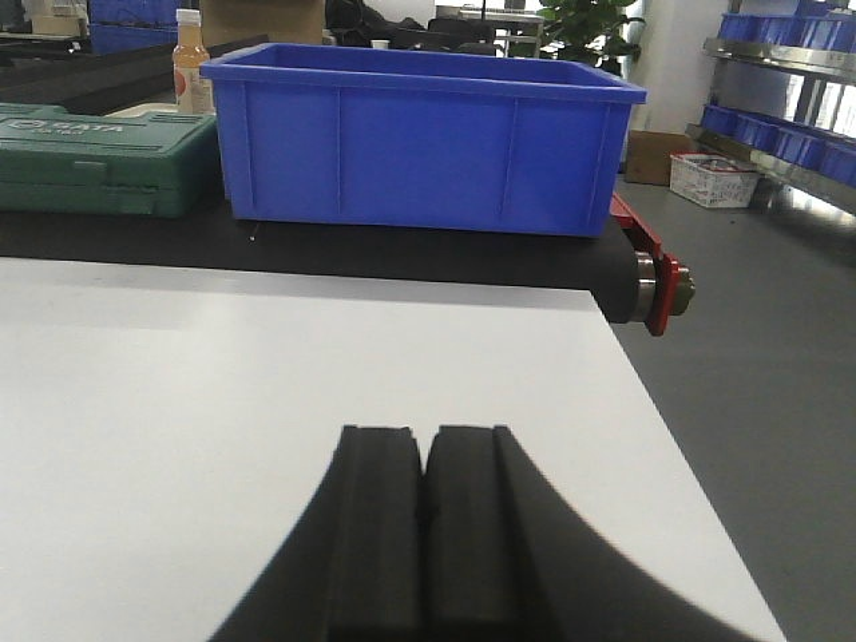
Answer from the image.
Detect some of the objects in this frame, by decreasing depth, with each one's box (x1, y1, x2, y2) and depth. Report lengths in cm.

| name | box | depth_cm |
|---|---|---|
| orange bottle | [173, 8, 214, 114] | 118.3 |
| green plastic case | [0, 103, 221, 218] | 74.0 |
| blue plastic bin | [202, 44, 646, 235] | 73.2 |

